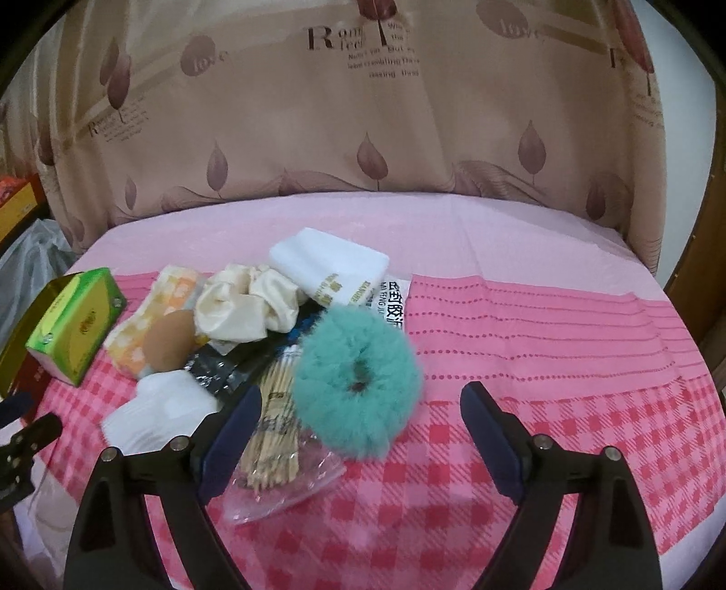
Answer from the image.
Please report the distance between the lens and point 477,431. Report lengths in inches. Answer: 3.6 inches
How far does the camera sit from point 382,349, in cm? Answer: 16.0 centimetres
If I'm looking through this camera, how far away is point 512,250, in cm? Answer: 29.8 centimetres
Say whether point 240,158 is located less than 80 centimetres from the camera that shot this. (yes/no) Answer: yes
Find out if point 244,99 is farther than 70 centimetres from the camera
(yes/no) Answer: no
